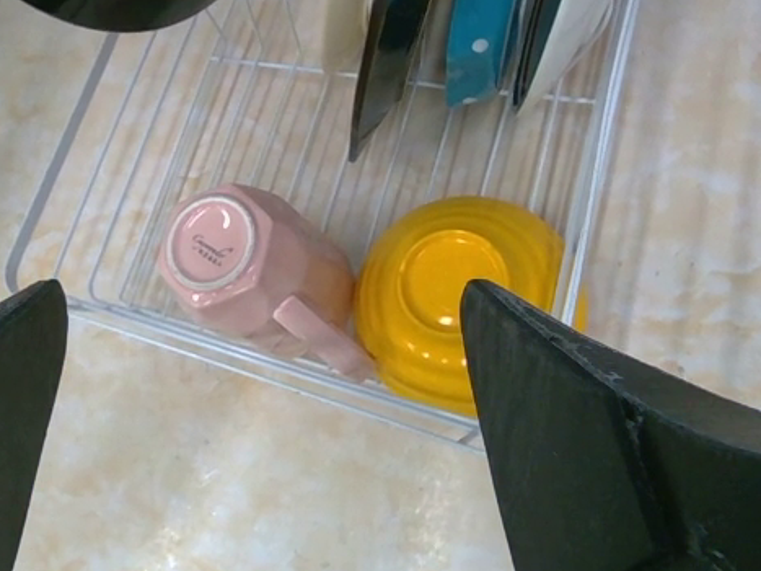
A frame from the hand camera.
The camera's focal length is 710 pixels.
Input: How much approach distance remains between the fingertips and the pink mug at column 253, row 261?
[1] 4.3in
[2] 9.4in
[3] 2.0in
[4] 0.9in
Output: 1
